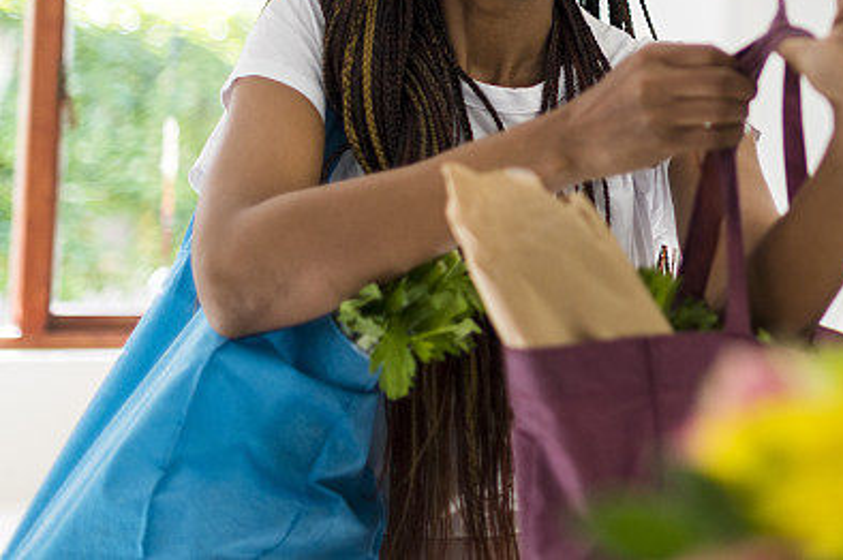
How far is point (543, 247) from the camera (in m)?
1.974
